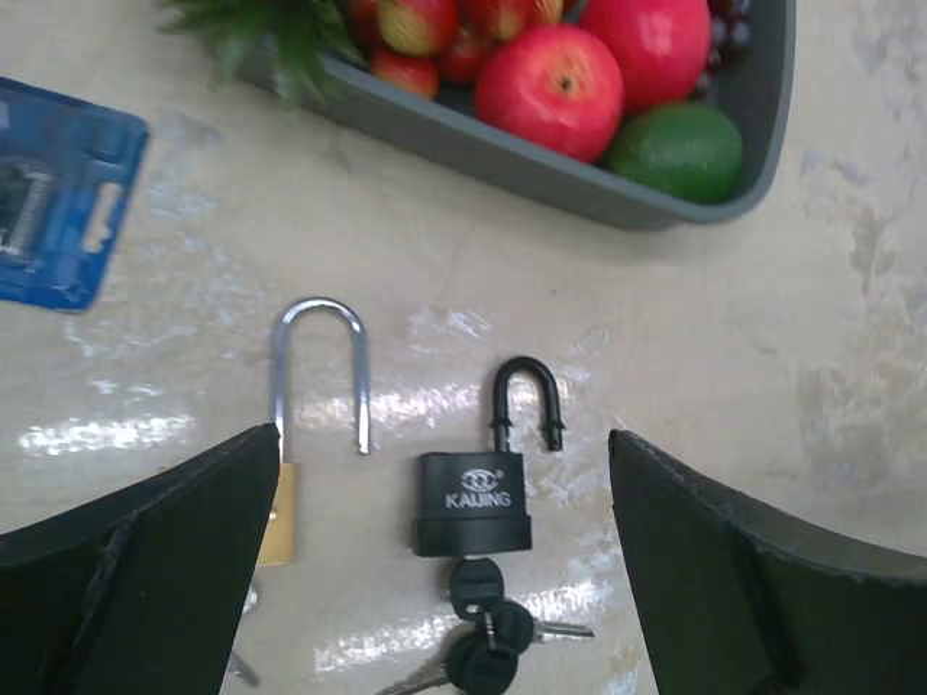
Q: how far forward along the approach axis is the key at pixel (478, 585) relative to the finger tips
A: 0.6 inches
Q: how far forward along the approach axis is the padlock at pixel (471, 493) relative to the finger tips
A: 1.9 inches
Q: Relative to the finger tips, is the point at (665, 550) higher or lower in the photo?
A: Lower
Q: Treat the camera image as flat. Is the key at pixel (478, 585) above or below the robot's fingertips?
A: Below
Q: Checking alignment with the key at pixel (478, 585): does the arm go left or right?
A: Right
